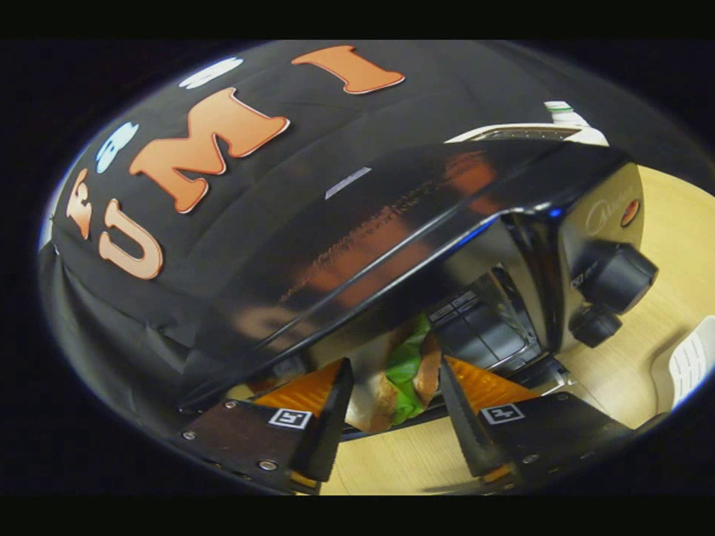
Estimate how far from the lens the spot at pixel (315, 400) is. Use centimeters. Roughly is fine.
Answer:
9cm
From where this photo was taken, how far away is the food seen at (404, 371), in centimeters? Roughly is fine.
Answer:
13cm
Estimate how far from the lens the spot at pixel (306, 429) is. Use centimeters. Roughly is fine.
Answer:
6cm
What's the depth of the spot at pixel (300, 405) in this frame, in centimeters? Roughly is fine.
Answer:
8cm
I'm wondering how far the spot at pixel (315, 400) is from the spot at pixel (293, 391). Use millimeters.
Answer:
13mm
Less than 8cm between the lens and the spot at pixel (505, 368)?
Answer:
no
